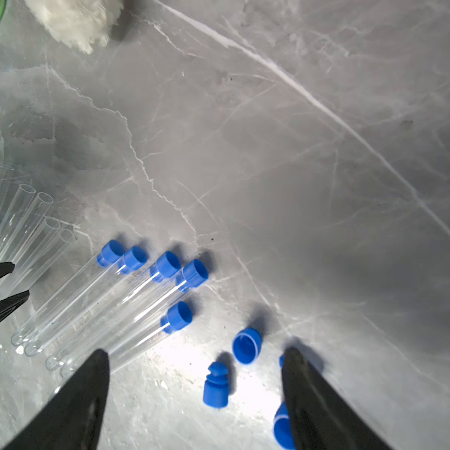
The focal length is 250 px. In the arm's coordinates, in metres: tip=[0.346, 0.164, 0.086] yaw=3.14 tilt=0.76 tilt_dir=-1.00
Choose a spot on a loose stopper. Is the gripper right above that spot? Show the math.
Loose stopper: pixel (215, 386)
Where the gripper would land: (244, 322)
Offset right in the image: about -0.016 m
Offset up in the image: about -0.034 m
Image right, in the arm's axes = (cos(yaw), sin(yaw)) = (cos(3.14), sin(3.14)) = (-1.000, 0.002)
Image up, in the arm's axes = (-sin(yaw), cos(yaw)) = (-0.002, -1.000)
Move = offset right * image right + offset up * image up = -0.016 * (-1.000, 0.002) + (-0.034) * (-0.002, -1.000) = (0.016, 0.034) m
Goal = tip + move = (0.346, 0.164) + (0.016, 0.034) = (0.362, 0.198) m
Length of the move = sqrt(0.016^2 + 0.034^2) = 0.038 m
Lined up (within 0.02 m)? 0.038 >= 0.02, so no
